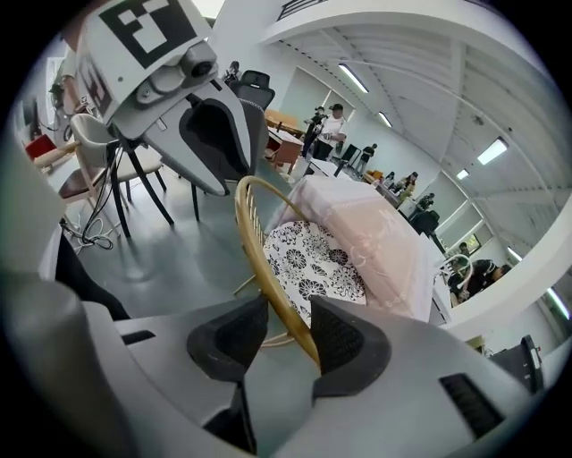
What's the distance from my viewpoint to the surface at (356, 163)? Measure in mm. 4951 millimeters
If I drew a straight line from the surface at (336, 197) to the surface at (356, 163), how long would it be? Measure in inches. 230.2 inches
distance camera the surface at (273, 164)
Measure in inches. 80.0 inches
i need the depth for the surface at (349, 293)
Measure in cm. 41.4 centimeters
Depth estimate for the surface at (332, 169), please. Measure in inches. 55.6 inches
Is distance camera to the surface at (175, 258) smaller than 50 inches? yes
